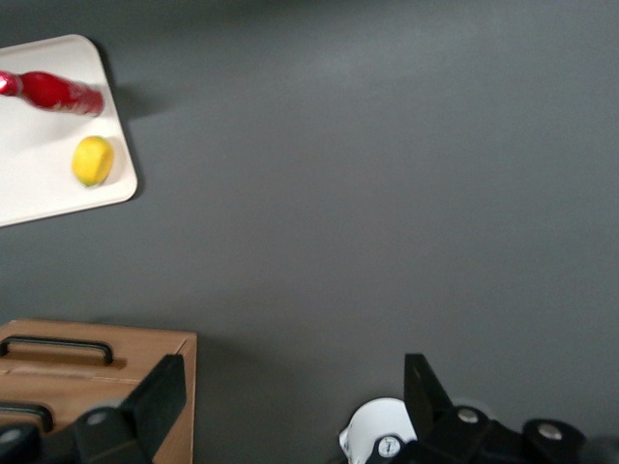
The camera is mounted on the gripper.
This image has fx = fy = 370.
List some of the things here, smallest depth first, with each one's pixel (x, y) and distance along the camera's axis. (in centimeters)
red bottle: [46, 91], 46.4 cm
wooden drawer box: [69, 382], 49.2 cm
yellow lemon: [93, 159], 56.0 cm
white tray: [37, 146], 60.3 cm

